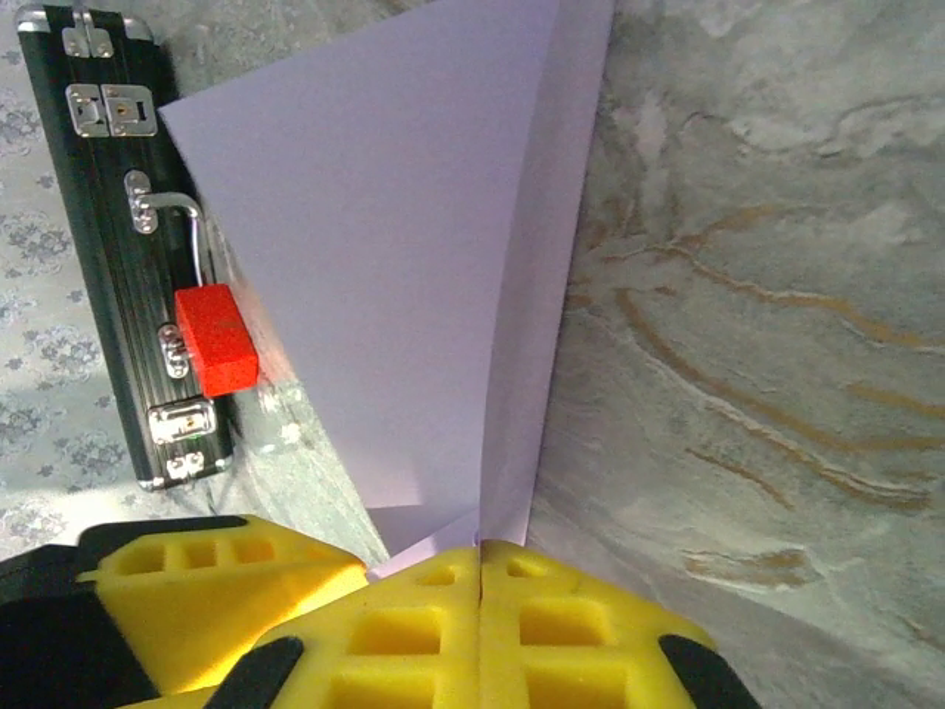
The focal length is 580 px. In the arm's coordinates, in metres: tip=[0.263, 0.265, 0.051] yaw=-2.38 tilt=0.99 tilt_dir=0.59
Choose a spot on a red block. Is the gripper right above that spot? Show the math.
Red block: pixel (216, 340)
Going straight down, the gripper lands at: (629, 505)
Error right in the picture ≈ -0.275 m
Error up in the picture ≈ -0.022 m (as if seen from straight overhead; perspective puts the point's pixel above the landing spot)
Picture right, in the arm's axes = (cos(yaw), sin(yaw)) = (cos(-2.38), sin(-2.38)) = (-0.724, -0.690)
Picture up, in the arm's axes = (-sin(yaw), cos(yaw)) = (0.690, -0.724)
Move = error right × picture right + error up × picture up = -0.275 × (-0.724, -0.690) + (-0.022) × (0.690, -0.724) = (0.184, 0.206) m
Target = tip + move = (0.263, 0.265) + (0.184, 0.206) = (0.447, 0.471) m
Length of the move = √(0.184² + 0.206²) = 0.276 m
Lined up (within 0.02 m)? 0.276 ≥ 0.02, so no
